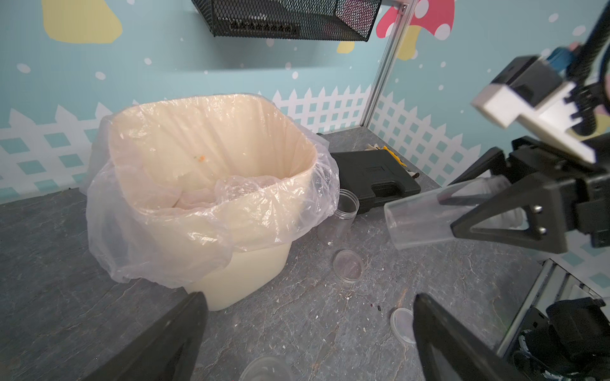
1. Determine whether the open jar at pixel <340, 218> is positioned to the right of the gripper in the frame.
yep
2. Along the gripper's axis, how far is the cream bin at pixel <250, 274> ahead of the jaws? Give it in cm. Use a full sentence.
Only counting the approach direction, the cream bin at pixel <250, 274> is forward of the fingertip plane by 16.8 cm.
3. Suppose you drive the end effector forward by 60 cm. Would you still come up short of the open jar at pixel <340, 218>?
nope
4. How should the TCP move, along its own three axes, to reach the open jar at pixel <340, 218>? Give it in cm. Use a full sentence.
In the end effector's frame, the offset from the fingertips to the open jar at pixel <340, 218> is 6.4 cm to the right, 15.7 cm down and 28.4 cm forward.
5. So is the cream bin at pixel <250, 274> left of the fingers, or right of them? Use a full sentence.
The side of the gripper that the cream bin at pixel <250, 274> is on is the left.
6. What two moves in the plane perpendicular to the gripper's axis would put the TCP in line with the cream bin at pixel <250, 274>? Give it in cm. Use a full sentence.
To line the gripper up with the cream bin at pixel <250, 274> in its own frame, it should move 8.7 cm to the left and 17.0 cm down.
